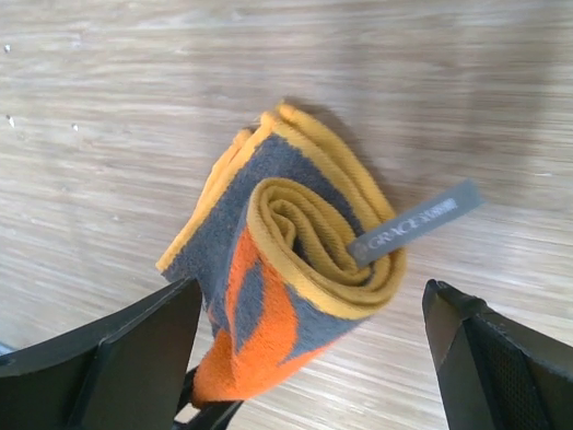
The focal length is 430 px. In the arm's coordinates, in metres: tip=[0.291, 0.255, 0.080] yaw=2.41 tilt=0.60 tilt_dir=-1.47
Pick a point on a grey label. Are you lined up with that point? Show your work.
Grey label: at (458, 200)
Spot straight below the gripper: (318, 277)
Offset right in the picture ~ 0.039 m
Offset up in the picture ~ 0.024 m
Picture right, in the arm's axes = (cos(yaw), sin(yaw)) = (cos(2.41), sin(2.41)) = (-0.744, 0.668)
Picture up, in the arm's axes = (-sin(yaw), cos(yaw)) = (-0.668, -0.744)
Move = offset right * picture right + offset up * picture up = 0.039 * (-0.744, 0.668) + 0.024 * (-0.668, -0.744) = (-0.045, 0.008) m
Goal = tip + move = (0.291, 0.255) + (-0.045, 0.008) = (0.246, 0.263) m
Distance to move = sqrt((-0.045)**2 + 0.008**2) = 0.046 m
Lined up (within 0.02 m)? 0.046 >= 0.02, so no
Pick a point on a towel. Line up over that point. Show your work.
Towel: at (288, 197)
Spot straight below the gripper: (318, 277)
Offset right in the picture ~ -0.027 m
Offset up in the picture ~ 0.018 m
Picture right, in the arm's axes = (cos(yaw), sin(yaw)) = (cos(2.41), sin(2.41)) = (-0.744, 0.668)
Picture up, in the arm's axes = (-sin(yaw), cos(yaw)) = (-0.668, -0.744)
Move = offset right * picture right + offset up * picture up = -0.027 * (-0.744, 0.668) + 0.018 * (-0.668, -0.744) = (0.008, -0.031) m
Goal = tip + move = (0.291, 0.255) + (0.008, -0.031) = (0.299, 0.224) m
Distance to move = sqrt(0.008**2 + (-0.031)**2) = 0.032 m
Lined up to begin with (within 0.02 m)? 0.032 >= 0.02, so no
